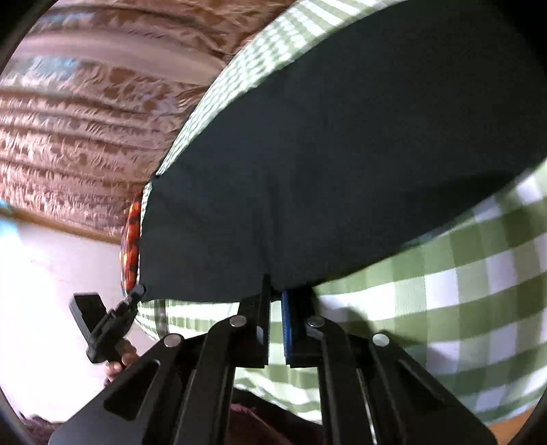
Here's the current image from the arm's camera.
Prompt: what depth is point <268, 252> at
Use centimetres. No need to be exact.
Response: around 13 cm

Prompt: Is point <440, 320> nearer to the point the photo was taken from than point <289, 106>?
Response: yes

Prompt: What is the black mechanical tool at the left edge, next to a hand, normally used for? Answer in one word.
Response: Gripping

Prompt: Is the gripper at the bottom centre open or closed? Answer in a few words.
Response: Closed, or very nearly closed

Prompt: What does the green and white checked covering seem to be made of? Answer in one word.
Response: Fabric

